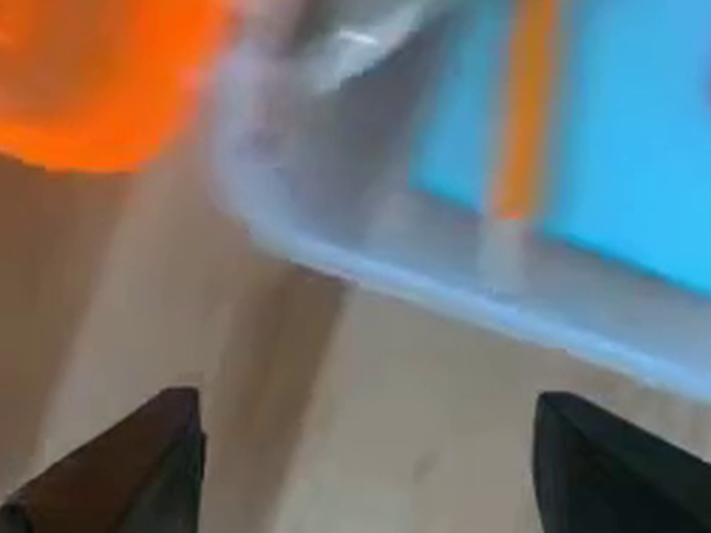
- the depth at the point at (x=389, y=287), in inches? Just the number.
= 6.9
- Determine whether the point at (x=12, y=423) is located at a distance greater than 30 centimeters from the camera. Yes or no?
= No
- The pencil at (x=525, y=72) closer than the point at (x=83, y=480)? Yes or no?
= No
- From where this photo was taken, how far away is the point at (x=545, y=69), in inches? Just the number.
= 6.7
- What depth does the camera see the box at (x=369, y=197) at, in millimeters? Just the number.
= 173
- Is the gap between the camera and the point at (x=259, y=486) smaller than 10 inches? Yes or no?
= Yes
